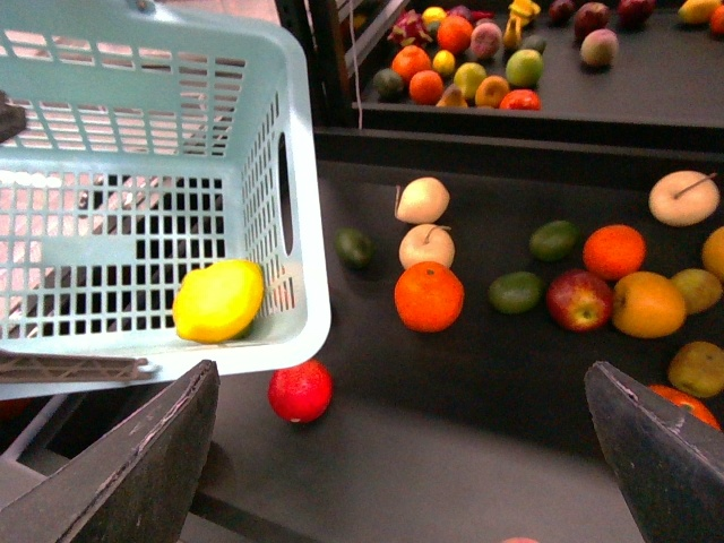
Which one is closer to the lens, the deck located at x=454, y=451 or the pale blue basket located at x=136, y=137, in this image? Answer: pale blue basket
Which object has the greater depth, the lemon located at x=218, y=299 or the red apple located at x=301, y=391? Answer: red apple
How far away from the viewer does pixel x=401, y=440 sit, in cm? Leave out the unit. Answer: 54.2
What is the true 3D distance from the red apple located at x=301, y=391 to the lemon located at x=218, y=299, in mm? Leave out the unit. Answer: 155
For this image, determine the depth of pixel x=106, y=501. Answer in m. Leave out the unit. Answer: 0.062
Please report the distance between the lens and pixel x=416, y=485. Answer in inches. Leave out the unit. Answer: 19.9
